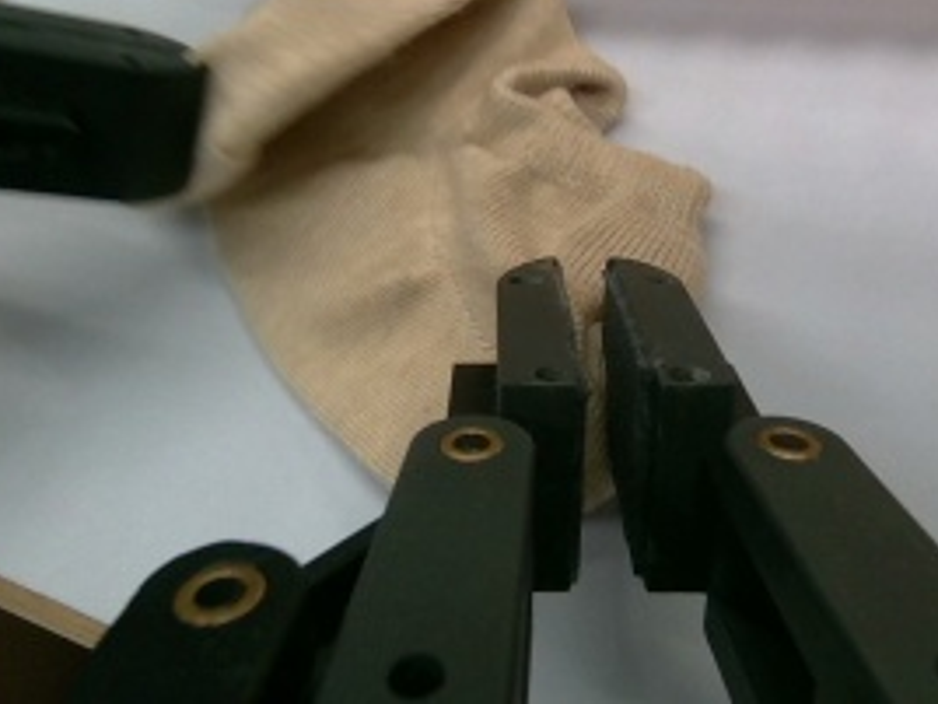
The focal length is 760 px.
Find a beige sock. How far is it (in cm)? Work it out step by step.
Pixel: (407, 169)
Edges: (239, 296), (603, 65)
Size in pixels = √((603 − 239)² + (296 − 65)²) = 431 px
True size ≈ 7.4 cm
Depth = focal length × true size ÷ size in pixels = 760 × 7.4 ÷ 431 = 13.0 cm
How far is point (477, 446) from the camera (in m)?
0.07
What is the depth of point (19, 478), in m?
0.12
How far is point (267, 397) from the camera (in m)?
0.12
